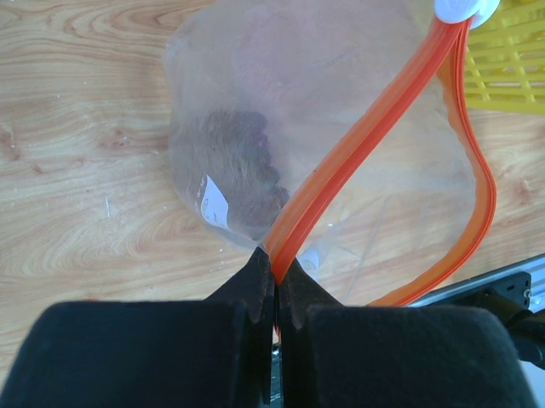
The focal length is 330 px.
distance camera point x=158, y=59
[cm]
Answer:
31.0 cm.
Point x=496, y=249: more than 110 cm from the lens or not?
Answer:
No.
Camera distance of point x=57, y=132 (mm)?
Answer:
298 mm.
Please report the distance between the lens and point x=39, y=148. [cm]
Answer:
29.6 cm.
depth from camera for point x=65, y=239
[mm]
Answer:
318 mm.
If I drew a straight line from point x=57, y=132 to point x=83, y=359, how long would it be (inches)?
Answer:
13.1 in.
